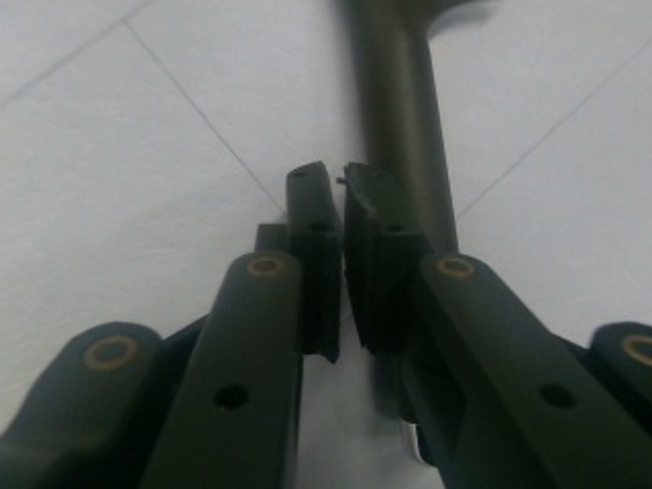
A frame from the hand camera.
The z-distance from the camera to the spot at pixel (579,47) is 13.3cm.
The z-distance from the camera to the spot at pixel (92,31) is 10.5cm.
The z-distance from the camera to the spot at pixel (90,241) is 10.4cm.
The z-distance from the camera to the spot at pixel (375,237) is 8.1cm.
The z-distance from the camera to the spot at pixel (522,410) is 5.1cm.
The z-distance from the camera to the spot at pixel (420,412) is 7.8cm.
